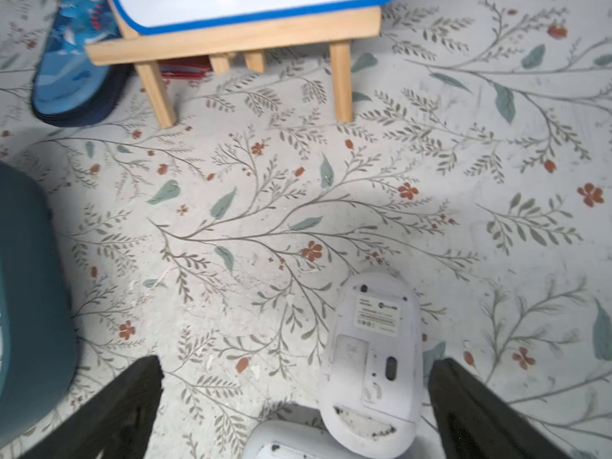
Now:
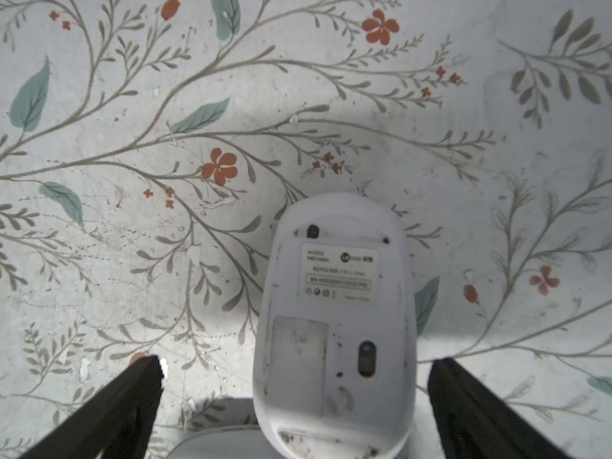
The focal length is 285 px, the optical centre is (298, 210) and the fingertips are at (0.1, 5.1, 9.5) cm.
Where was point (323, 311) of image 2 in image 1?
[366, 334]
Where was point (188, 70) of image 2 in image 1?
[303, 200]
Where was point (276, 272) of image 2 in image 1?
[341, 308]
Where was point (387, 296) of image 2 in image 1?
[404, 330]
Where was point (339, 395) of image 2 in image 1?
[372, 388]
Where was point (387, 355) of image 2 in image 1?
[403, 368]
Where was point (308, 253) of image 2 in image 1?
[360, 300]
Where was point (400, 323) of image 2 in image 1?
[412, 348]
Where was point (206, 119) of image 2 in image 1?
[309, 225]
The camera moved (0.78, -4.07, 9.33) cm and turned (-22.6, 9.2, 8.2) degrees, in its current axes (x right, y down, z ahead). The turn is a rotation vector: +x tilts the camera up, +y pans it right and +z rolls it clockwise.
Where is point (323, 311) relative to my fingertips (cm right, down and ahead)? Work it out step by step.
In image 1: (366, 334)
Lens distortion: small
Without the rotation = (366, 334) rotated by (22.6, -9.2, -8.2) degrees = (323, 207)
Shift in y = 207 - 311 = -104 px
Pixels from centre = 207 - 210 = -3 px
Depth = (focal length * move down - pixels from centre * move ahead) / shift = (285 * (-4.07) - (-3) * 9.33) / (-104) = (-1159.95 - (-27.99)) / (-104) = -1131.96 / (-104) = 10.9 cm
Right of the camera ≈ 1.0 cm
Down from the camera ≈ 3.6 cm
Offset = (right, down, depth) - fingertips = (1.0, 3.6, 10.9) - (0.1, 5.1, 9.5) = (0.9, -1.5, 1.4) cm
Between the fingers? no
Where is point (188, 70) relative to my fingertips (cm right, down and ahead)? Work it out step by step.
In image 1: (303, 200)
Lens distortion: small
Without the rotation = (303, 200) rotated by (22.6, -9.2, -8.2) degrees = (244, 82)
Shift in x = 244 - 188 = 56 px
Pixels from centre = 244 - 298 = -54 px
Depth = (focal length * move right - pixels from centre * move ahead) / shift = (285 * 0.78 - (-54) * 9.33) / 56 = (222.3 - (-503.82)) / 56 = 726.12 / 56 = 13.0 cm
Right of the camera ≈ -5.0 cm
Down from the camera ≈ -6.0 cm
Offset = (right, down, depth) - fingertips = (-5.0, -6.0, 13.0) - (0.1, 5.1, 9.5) = (-5.1, -11.1, 3.5) cm
Between the fingers? no
